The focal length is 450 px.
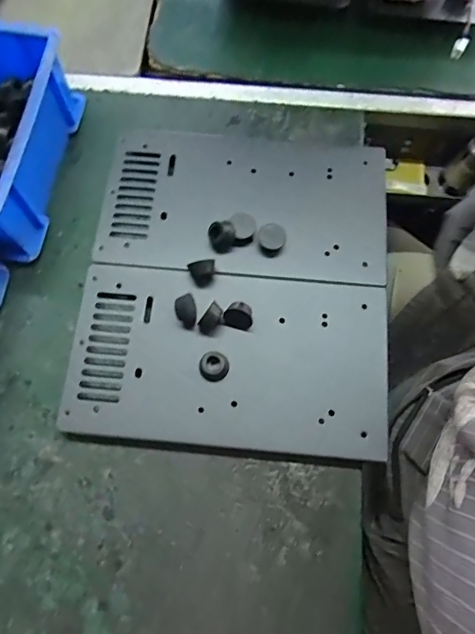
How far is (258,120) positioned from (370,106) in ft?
0.408

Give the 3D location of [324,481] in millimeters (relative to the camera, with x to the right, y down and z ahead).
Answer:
(71, 133, 368)

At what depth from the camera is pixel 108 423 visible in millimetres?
369

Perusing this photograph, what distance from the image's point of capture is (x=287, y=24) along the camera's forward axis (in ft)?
1.642

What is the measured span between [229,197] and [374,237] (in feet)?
0.463

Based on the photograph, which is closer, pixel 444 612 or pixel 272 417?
pixel 444 612

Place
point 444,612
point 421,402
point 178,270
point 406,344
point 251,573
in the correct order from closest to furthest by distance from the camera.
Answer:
1. point 444,612
2. point 251,573
3. point 178,270
4. point 421,402
5. point 406,344

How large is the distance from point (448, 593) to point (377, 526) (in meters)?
0.188

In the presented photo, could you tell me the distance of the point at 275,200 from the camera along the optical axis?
42.8 cm

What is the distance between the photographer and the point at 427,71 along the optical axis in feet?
1.575

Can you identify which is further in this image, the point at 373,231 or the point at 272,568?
the point at 373,231

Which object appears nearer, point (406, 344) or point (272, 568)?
point (272, 568)

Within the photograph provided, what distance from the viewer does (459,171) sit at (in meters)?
0.511

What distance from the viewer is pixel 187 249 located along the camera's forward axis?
0.418 metres

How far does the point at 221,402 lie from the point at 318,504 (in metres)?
0.111

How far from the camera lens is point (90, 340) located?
0.391 meters

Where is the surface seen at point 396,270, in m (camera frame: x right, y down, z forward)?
(0.219, -0.064, 0.625)

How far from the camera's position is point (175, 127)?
461mm

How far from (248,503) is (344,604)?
0.330 ft

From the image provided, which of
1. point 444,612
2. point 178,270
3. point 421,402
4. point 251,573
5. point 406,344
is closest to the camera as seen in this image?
point 444,612

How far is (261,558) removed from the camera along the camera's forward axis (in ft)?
1.152

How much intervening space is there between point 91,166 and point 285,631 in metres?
0.442

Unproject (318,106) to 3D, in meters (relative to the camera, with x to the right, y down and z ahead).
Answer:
(0.088, -0.228, 0.493)
